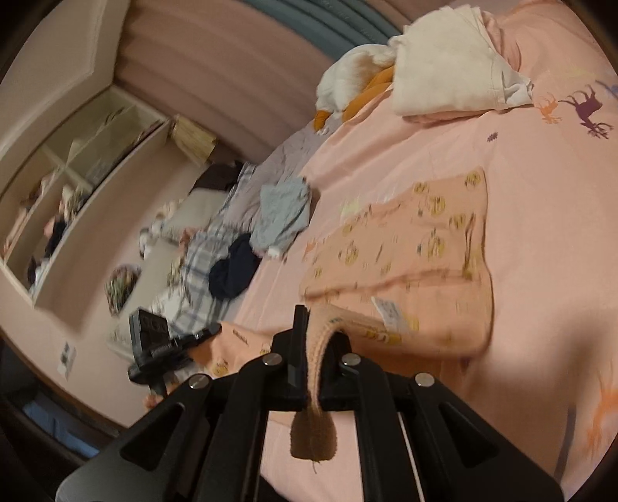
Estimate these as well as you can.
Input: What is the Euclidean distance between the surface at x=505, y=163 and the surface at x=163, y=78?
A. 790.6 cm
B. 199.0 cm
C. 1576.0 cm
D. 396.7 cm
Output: B
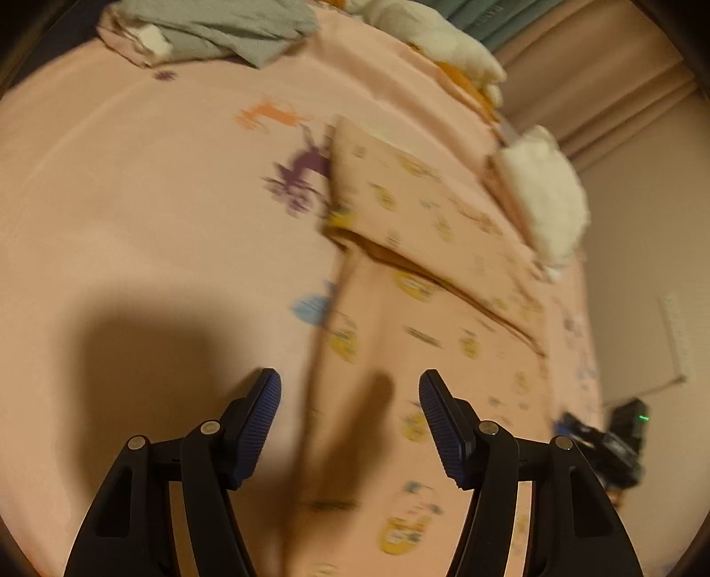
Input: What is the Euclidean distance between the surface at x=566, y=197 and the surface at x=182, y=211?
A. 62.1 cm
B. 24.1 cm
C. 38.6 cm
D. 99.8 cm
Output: A
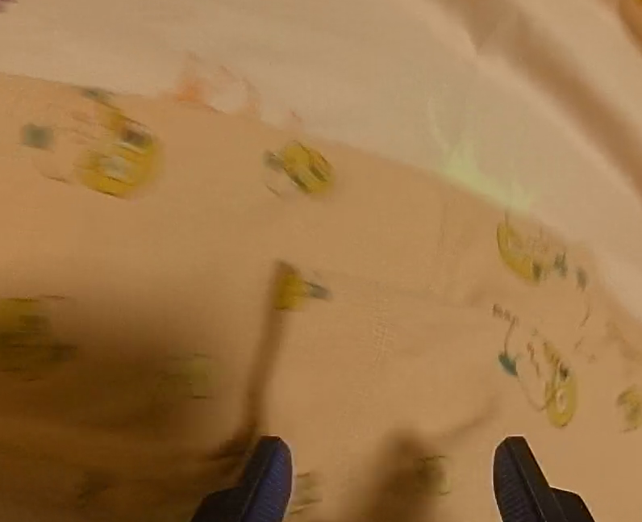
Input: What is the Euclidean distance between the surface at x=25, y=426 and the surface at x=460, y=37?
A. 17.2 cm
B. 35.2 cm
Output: B
